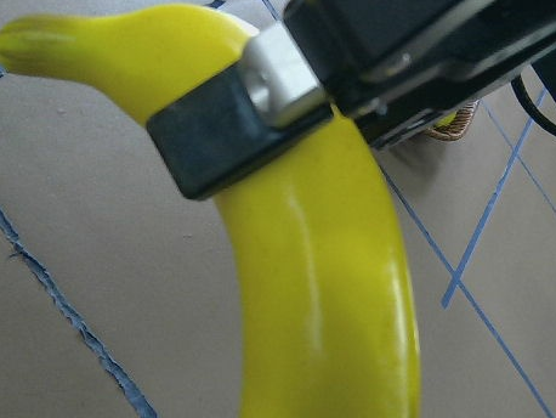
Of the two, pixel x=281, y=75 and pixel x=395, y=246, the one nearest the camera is pixel x=281, y=75.
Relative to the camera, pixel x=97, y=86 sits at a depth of 165 mm.
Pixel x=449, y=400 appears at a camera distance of 555 mm.
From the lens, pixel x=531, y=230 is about 859 mm away.
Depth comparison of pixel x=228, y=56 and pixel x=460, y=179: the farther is pixel x=460, y=179.
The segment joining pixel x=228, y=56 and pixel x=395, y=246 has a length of 64 mm.
